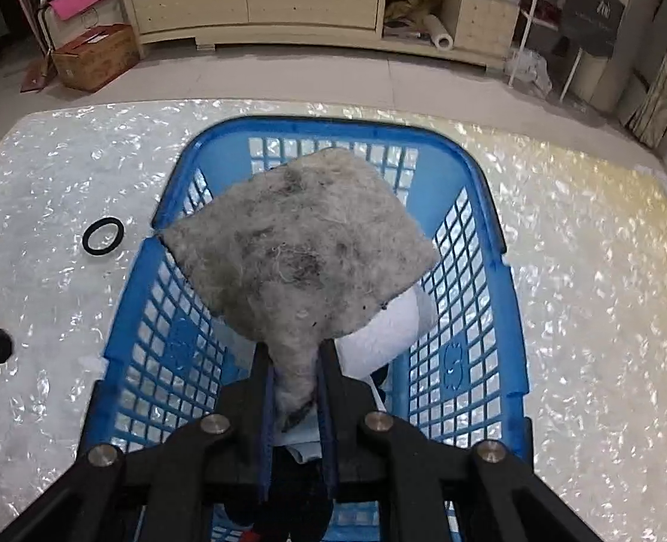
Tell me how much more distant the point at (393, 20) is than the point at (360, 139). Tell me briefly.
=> Just about 1124 mm.
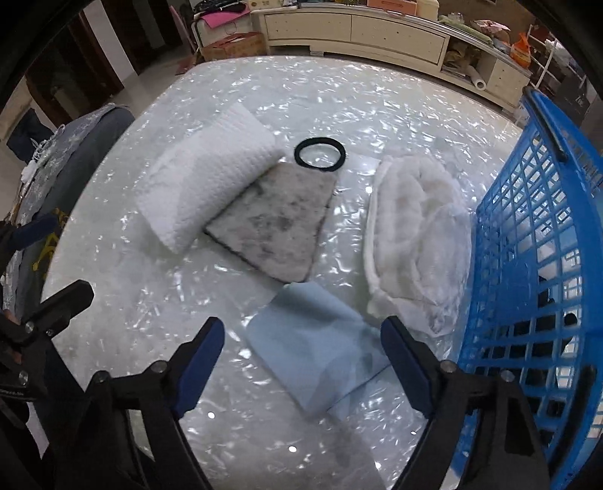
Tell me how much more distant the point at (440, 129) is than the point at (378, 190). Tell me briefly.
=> Just about 37 mm.
